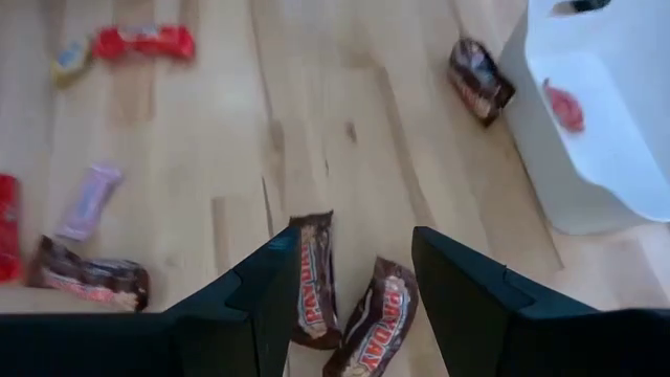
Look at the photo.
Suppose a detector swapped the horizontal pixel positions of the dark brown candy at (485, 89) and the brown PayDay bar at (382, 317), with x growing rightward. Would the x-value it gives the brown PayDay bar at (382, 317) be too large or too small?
too large
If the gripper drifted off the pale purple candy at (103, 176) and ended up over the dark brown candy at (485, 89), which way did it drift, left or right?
right
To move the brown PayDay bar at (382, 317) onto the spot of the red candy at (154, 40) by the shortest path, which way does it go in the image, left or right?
left
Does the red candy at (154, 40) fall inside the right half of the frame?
no
